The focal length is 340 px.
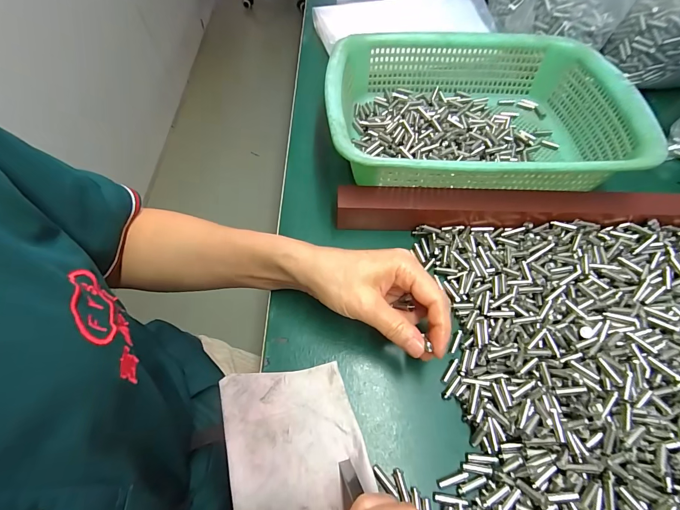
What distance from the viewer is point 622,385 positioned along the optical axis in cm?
23.4

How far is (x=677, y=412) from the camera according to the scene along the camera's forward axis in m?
0.226

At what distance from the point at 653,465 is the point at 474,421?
0.105 metres

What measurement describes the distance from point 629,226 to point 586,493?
239 millimetres

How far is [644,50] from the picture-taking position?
413 mm

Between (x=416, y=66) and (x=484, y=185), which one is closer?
(x=484, y=185)

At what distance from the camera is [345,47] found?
0.379 meters

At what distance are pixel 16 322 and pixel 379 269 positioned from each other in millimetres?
187

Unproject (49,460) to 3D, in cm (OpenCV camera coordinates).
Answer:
(-11.6, 8.2, 13.8)

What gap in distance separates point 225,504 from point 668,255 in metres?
0.457

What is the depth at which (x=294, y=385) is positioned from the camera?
10.19 inches

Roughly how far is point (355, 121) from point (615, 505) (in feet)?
1.298

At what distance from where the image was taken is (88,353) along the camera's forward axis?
161 millimetres

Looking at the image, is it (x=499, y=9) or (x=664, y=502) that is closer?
(x=664, y=502)

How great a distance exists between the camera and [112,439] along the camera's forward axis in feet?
0.552

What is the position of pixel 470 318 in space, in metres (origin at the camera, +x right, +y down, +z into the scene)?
(0.110, 0.053, 0.283)

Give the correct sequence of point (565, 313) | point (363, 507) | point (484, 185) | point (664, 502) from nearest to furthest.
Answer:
point (363, 507)
point (664, 502)
point (565, 313)
point (484, 185)

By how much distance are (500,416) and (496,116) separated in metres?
0.344

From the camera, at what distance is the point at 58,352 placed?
0.490 ft

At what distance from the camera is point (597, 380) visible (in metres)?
0.238

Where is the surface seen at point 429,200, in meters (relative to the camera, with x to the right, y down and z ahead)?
(0.082, -0.050, 0.307)

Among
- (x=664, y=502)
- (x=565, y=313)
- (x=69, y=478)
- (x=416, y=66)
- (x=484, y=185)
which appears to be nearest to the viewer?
(x=69, y=478)
